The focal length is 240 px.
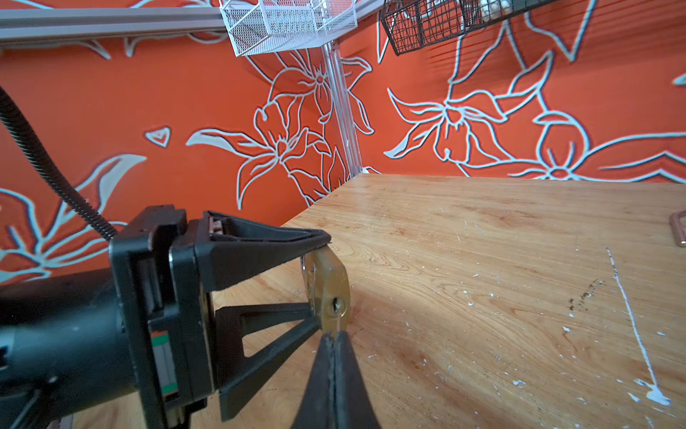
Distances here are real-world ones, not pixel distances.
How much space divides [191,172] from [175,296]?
46.9cm

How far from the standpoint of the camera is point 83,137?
1.260ft

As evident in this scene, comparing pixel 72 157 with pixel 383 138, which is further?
pixel 383 138

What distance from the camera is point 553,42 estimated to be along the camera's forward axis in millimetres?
400

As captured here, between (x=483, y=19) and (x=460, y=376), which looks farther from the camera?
(x=483, y=19)

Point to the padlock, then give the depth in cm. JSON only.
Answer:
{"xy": [329, 277], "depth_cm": 13.3}

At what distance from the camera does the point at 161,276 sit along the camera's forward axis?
0.100 metres

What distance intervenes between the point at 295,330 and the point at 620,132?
0.577m

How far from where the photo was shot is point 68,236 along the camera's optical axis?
1.262 ft

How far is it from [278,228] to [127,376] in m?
0.094

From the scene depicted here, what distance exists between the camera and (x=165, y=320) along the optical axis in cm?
9.8

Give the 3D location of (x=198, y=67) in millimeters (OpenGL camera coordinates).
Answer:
(-272, 262, -481)

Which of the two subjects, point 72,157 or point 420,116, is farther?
point 420,116

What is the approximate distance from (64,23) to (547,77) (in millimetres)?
763

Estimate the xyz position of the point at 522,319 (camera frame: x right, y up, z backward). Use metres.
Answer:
(0.191, -0.107, -0.244)

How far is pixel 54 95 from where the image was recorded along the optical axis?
35.9 centimetres

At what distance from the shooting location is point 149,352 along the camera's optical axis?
3.84 inches

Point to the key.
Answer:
(336, 327)

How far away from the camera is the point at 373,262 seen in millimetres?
380
